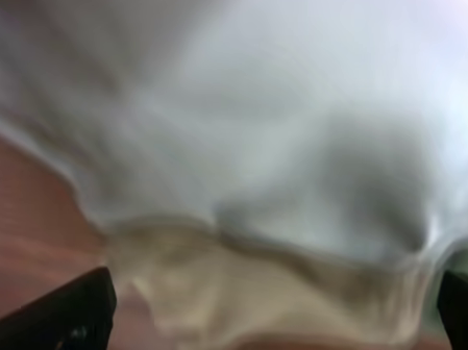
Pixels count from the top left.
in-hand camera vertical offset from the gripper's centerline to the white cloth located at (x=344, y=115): up 44 mm
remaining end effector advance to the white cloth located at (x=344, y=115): 18 mm
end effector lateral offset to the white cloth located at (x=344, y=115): right 17 mm
